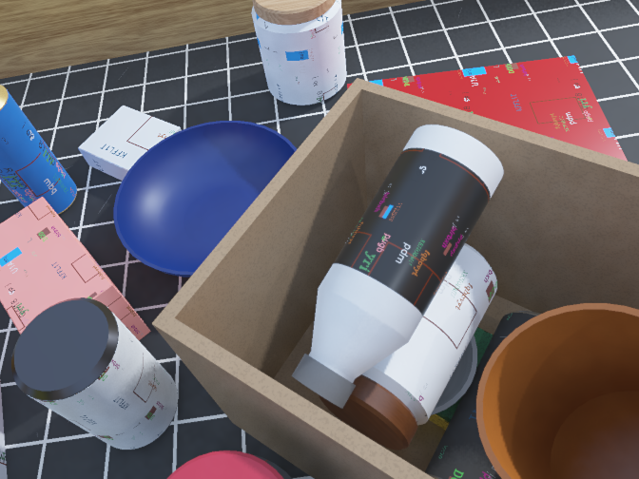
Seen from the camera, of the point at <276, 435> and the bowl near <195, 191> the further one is the bowl near <195, 191>.
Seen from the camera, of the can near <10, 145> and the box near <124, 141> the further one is the box.
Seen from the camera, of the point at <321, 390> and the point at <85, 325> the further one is the point at <85, 325>.
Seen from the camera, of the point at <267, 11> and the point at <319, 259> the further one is the point at <267, 11>.
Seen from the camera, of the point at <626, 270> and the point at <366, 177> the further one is the point at <366, 177>.
